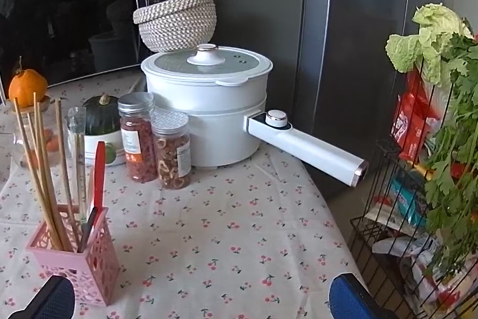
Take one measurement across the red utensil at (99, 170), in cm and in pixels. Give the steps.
True size ≈ 7.8 cm
Opposite edges: (97, 211), (101, 141)
Apparent size = √((101 - 97)² + (211 - 141)²) = 70 px
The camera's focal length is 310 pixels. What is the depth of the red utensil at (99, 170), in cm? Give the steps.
Depth = focal length × true size / apparent size = 310 × 7.8 / 70 = 34.5 cm
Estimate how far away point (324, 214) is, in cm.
46.6
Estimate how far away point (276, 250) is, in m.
0.412
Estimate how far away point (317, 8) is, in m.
0.529
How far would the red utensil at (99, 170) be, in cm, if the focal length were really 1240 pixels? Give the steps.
Depth = focal length × true size / apparent size = 1240 × 7.8 / 70 = 138.2 cm
